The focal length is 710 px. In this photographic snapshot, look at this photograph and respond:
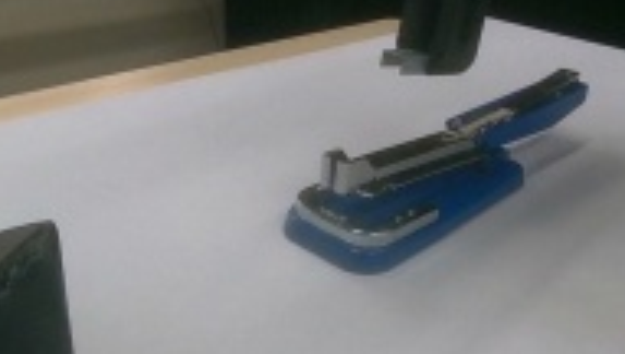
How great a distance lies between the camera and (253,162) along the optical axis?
38.7 cm

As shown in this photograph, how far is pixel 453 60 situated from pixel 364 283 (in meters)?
0.11

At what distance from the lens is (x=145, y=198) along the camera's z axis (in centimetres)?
34.5

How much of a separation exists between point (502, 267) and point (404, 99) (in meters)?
0.20

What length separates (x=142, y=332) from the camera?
0.836ft

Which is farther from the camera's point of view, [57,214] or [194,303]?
[57,214]

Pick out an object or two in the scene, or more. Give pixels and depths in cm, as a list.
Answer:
- stapler [417,188]: 32.4 cm

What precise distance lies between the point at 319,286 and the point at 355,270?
1.9 cm

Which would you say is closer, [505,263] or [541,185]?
[505,263]

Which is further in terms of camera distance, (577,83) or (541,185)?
(577,83)

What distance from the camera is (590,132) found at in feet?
1.47

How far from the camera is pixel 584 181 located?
383 millimetres

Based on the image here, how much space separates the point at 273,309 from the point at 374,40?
37.8cm

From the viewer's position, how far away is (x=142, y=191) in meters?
0.35

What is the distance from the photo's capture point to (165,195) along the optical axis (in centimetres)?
34.9

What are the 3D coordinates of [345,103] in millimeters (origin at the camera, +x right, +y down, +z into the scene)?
(22, -48, 473)

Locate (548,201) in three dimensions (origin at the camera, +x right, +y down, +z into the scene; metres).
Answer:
(0.120, 0.013, 0.360)

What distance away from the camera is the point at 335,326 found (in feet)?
0.86
